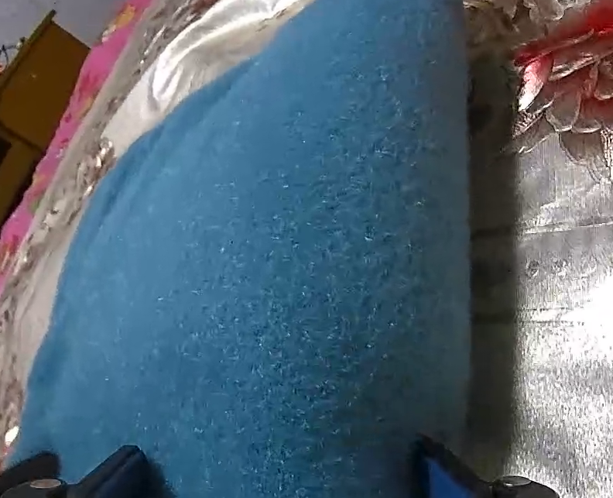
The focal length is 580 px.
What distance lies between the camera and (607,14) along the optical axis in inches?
7.84

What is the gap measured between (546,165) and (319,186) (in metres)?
0.09

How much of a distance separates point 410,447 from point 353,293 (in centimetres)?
3.8

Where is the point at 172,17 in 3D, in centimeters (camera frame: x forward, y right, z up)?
(68.3, -16.5, 29.9)

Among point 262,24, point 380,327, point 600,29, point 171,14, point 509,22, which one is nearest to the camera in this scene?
point 380,327

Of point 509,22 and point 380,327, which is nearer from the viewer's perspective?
point 380,327

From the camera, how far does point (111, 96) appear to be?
71.3 cm

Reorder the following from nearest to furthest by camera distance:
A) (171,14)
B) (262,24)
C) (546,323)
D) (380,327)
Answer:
(380,327) < (546,323) < (262,24) < (171,14)

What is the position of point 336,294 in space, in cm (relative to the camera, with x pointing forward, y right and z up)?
(13.5, 0.7, -1.1)

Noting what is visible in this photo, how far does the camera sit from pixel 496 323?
0.17m

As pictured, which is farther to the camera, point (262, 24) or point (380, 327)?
point (262, 24)

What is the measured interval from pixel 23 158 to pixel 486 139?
1282mm

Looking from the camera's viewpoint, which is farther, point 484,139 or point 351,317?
point 484,139

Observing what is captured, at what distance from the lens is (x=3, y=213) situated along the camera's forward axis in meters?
1.18

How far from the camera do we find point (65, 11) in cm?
191.8

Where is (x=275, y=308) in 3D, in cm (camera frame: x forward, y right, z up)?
(13.4, -0.7, -1.4)

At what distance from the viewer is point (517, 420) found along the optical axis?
0.14m

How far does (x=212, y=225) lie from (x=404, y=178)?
0.213ft

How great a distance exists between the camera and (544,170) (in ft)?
0.60

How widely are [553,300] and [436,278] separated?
0.04 metres

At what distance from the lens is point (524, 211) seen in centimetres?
18.1

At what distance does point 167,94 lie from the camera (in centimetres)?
47.9
